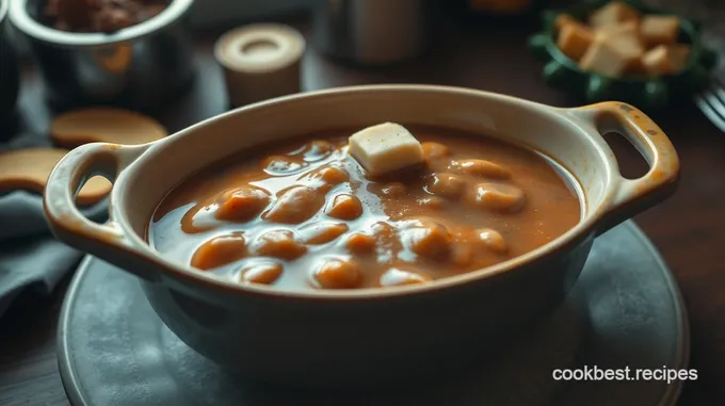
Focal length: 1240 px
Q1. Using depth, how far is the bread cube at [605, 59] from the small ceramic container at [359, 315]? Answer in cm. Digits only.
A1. 27.5

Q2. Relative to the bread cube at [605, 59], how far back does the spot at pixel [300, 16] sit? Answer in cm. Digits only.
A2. 12.4

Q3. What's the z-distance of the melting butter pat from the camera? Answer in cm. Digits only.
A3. 45.9

